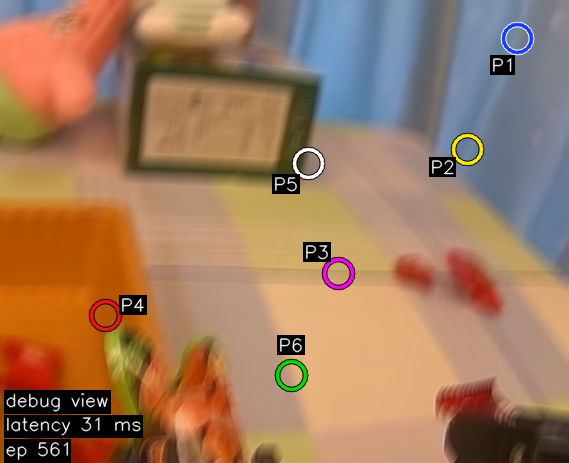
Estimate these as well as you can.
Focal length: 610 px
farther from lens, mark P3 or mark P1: mark P1
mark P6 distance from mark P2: 78.3 cm
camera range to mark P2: 109.4 cm
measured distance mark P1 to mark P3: 67.0 cm
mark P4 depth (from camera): 41.1 cm
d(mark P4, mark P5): 41.8 cm
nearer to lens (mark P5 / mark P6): mark P6
